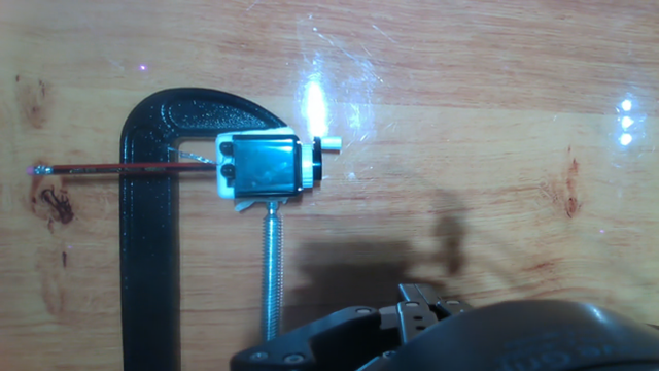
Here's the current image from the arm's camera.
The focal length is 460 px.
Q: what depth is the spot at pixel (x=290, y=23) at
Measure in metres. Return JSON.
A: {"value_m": 0.402}
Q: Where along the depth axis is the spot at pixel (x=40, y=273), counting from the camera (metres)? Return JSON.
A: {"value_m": 0.404}
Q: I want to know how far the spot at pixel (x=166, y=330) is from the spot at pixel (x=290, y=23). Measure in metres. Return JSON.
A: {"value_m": 0.285}
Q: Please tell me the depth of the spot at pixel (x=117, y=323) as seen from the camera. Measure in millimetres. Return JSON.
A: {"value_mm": 408}
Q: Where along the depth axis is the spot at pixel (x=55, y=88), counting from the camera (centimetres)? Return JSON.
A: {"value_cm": 39.7}
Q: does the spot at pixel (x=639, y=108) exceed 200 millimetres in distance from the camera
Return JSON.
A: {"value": true}
